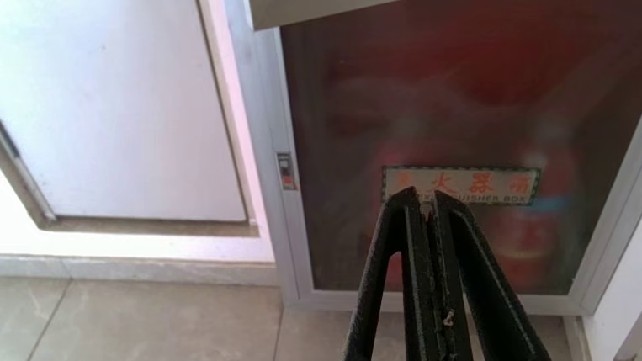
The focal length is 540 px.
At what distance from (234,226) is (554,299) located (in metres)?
0.782

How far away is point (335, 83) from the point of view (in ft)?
2.781

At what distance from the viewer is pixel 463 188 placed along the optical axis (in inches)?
37.60

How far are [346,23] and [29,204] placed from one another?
1.009m

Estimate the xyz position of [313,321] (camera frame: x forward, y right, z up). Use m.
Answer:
(1.366, -0.017, -0.358)

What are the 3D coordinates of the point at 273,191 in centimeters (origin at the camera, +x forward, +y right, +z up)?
(100.7, -8.4, -2.1)

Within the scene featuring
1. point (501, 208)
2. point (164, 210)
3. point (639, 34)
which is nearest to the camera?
point (639, 34)

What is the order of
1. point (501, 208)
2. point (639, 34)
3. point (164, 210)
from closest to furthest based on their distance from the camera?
point (639, 34)
point (501, 208)
point (164, 210)

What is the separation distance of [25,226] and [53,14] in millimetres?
612

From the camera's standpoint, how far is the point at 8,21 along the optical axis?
1.107 m

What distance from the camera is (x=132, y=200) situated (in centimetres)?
138.6

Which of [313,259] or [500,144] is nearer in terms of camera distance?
[500,144]

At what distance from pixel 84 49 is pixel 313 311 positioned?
30.57 inches

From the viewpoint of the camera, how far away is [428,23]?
763 millimetres

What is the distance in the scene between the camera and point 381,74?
2.707 ft

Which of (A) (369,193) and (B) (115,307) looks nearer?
(A) (369,193)

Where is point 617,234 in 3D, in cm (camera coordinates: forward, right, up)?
(95.2, 55.0, -9.8)

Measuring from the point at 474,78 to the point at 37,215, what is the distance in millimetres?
1146

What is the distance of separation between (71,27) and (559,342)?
4.123 ft

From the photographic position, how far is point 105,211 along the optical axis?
142.6cm

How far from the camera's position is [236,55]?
2.757 ft

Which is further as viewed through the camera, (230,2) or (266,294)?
(266,294)

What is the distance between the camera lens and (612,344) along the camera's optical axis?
996mm
